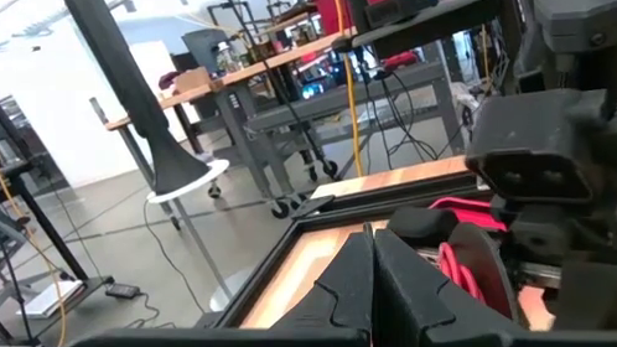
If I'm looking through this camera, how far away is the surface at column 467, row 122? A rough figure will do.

It's about 2.16 metres away.

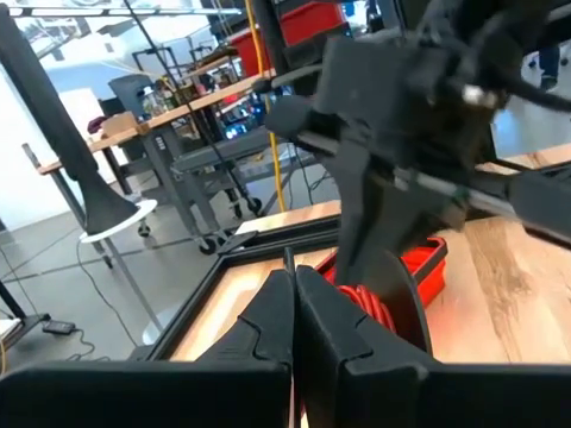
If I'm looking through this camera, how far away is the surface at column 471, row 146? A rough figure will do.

It's about 0.20 metres away.

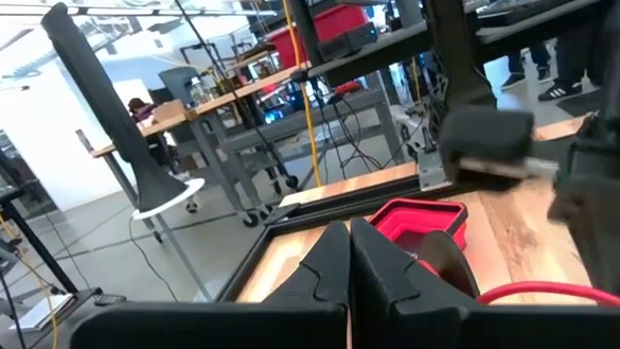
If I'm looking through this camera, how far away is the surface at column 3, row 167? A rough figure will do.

It's about 2.03 metres away.

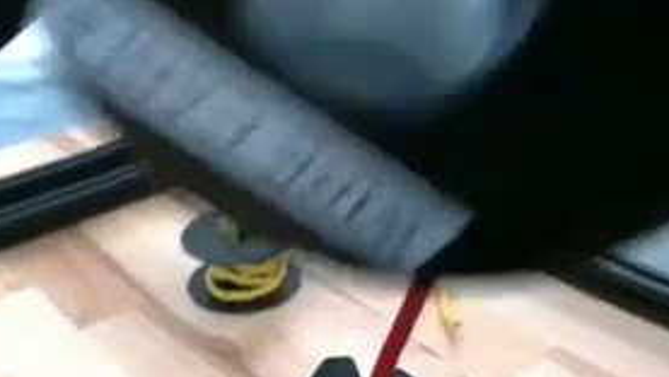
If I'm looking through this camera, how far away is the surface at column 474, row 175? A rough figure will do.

It's about 0.07 metres away.

